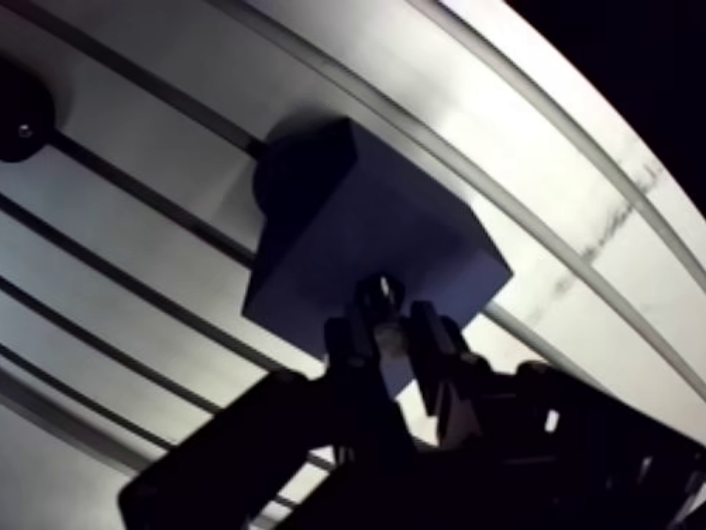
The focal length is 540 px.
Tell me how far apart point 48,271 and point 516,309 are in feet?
0.851

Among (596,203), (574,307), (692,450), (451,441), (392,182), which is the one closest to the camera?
(692,450)

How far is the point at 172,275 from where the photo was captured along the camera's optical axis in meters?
0.270

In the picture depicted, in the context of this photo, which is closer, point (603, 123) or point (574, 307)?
point (603, 123)

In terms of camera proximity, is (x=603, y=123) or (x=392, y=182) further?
(x=603, y=123)

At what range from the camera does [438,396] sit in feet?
0.472

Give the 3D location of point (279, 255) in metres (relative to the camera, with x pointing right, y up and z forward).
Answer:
(-0.027, 0.003, 0.197)

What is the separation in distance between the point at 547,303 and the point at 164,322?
0.212 m

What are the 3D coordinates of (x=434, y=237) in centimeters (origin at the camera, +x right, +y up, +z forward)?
(2.9, 1.0, 19.0)

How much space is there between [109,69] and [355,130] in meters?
0.118

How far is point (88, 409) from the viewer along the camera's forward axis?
0.314m

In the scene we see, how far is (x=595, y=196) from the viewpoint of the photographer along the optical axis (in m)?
0.261

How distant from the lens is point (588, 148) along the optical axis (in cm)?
25.4

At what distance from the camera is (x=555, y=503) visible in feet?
0.264

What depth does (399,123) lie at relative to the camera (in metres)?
0.245

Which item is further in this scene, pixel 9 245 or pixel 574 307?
pixel 574 307

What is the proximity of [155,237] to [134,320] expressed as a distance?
5.4 centimetres

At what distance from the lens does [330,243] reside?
0.619 ft

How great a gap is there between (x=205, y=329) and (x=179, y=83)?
13.5cm

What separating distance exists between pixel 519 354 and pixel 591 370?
5.5 centimetres

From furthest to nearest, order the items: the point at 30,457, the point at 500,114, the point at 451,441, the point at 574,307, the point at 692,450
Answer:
the point at 30,457 > the point at 574,307 > the point at 500,114 > the point at 451,441 > the point at 692,450

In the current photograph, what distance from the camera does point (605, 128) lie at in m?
0.245

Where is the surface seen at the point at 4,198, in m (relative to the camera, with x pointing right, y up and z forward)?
(-0.187, 0.037, 0.247)
